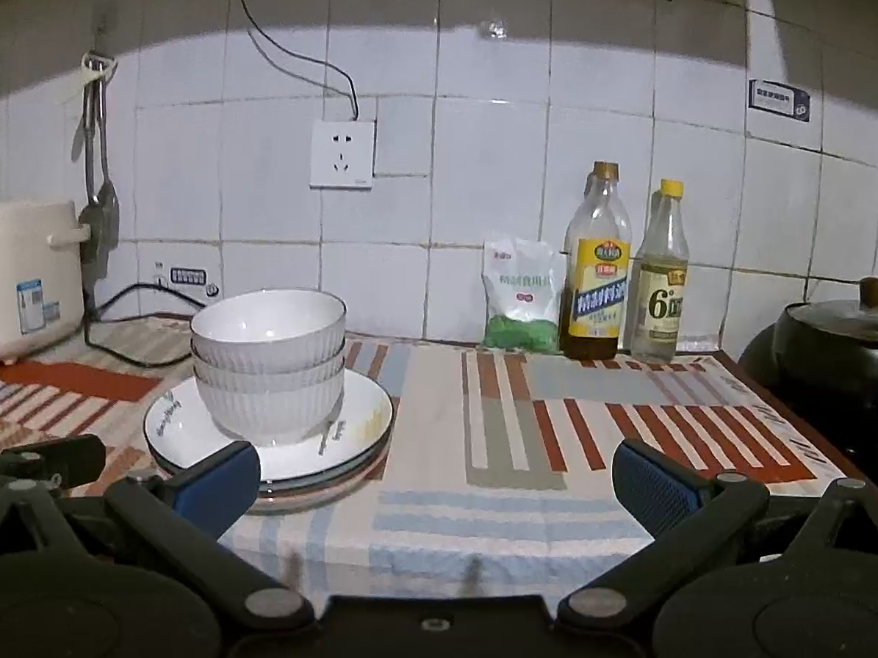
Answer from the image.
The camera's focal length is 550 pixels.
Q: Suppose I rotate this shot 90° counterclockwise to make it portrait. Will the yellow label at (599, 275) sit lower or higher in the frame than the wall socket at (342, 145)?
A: higher
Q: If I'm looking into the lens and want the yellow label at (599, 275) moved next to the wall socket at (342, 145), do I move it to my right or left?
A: right
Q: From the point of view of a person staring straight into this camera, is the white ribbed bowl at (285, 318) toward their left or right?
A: right
